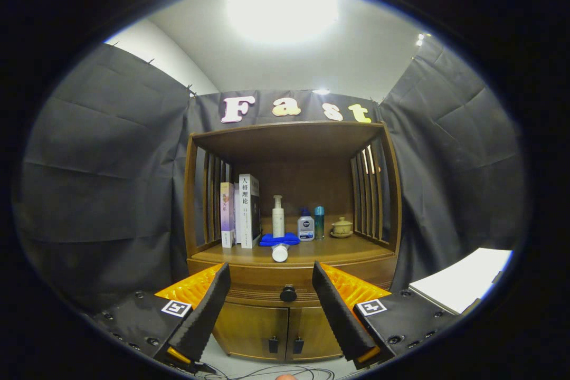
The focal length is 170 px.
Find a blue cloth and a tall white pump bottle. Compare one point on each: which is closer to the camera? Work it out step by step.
Blue cloth: at (290, 239), depth ≈ 54.7 cm
Tall white pump bottle: at (278, 211), depth ≈ 60.7 cm
Comparison: 54.7 < 60.7
Closer to the camera: blue cloth
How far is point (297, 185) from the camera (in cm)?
71.6
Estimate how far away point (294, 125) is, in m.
0.409
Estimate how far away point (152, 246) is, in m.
0.704
